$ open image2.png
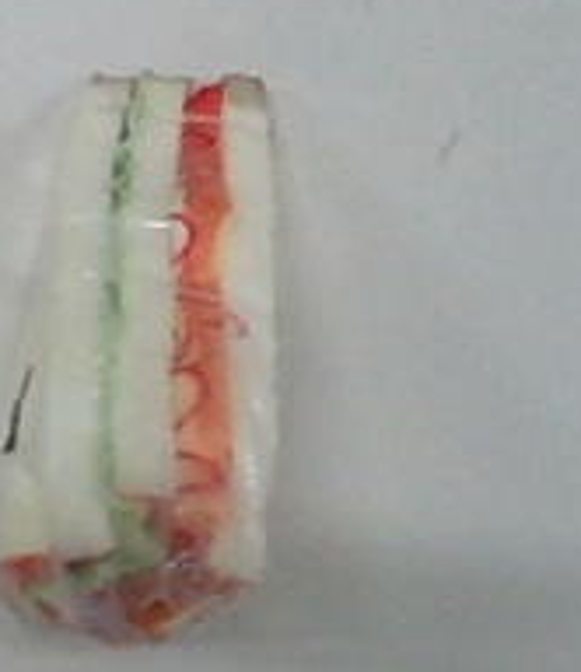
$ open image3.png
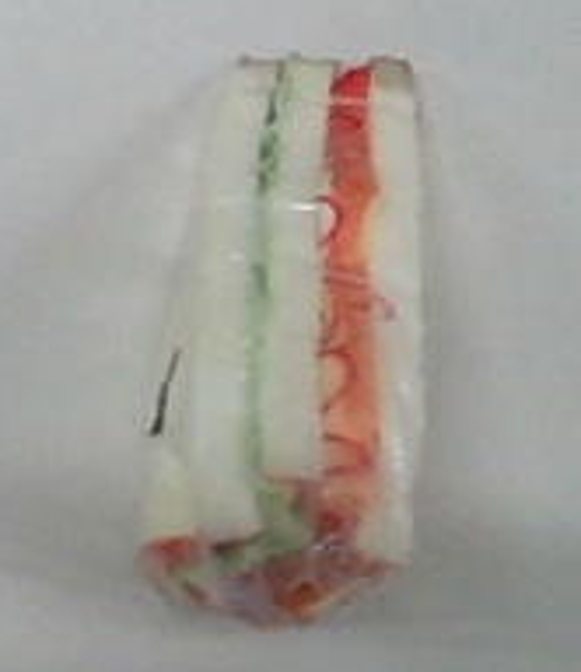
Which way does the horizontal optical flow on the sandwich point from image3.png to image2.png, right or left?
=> left
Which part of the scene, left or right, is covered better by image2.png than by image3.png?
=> right
